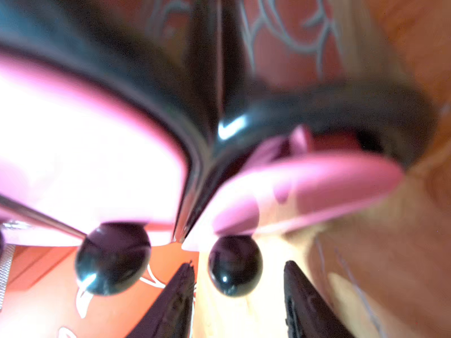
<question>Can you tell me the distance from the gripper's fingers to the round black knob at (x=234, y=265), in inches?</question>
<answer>Approximately 0.7 in</answer>
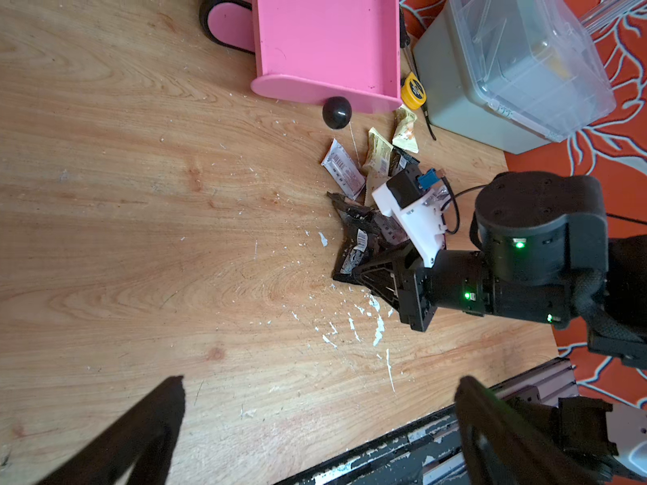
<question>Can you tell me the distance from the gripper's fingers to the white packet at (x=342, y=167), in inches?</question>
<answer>Approximately 12.5 in</answer>
